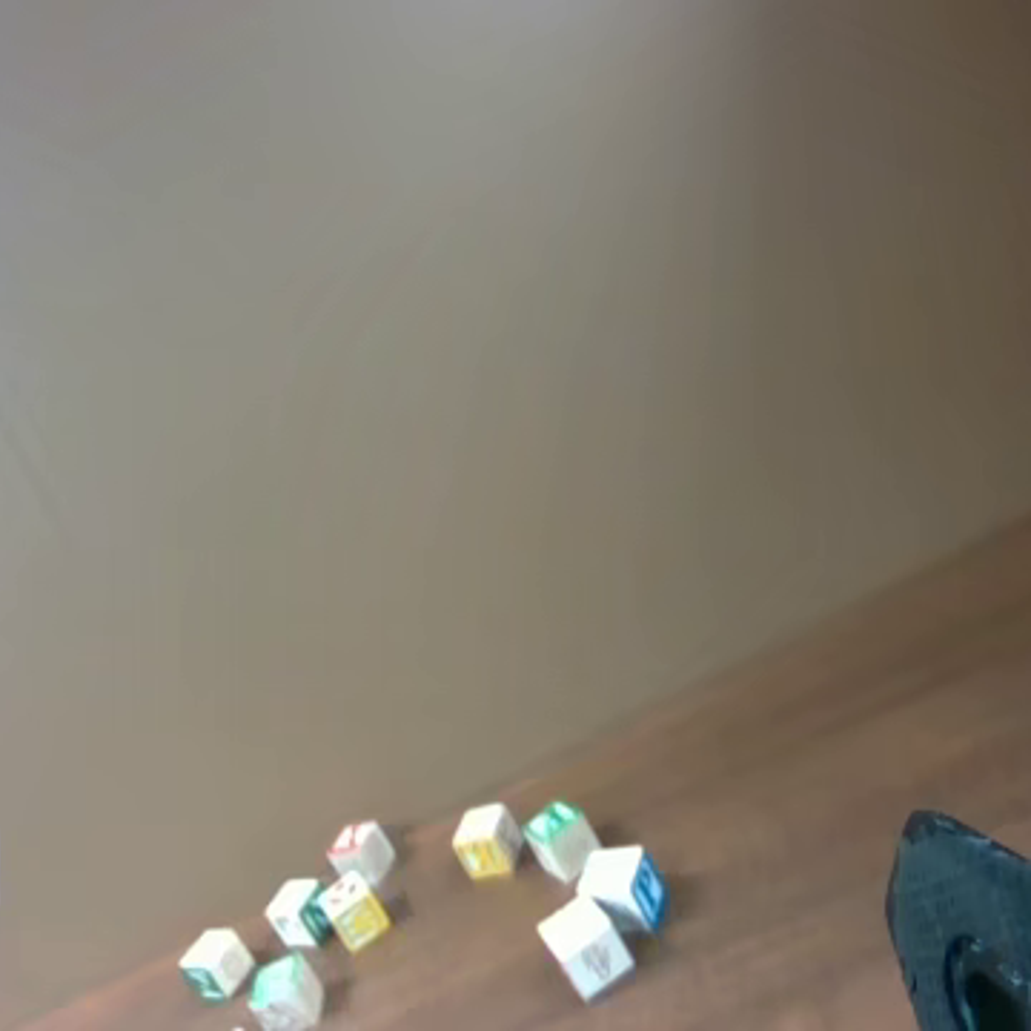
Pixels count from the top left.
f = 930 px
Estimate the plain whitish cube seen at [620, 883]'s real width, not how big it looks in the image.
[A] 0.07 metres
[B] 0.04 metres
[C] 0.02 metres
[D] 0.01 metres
[B] 0.04 metres
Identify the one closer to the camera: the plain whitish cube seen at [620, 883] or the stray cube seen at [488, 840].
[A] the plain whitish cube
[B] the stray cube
[A] the plain whitish cube
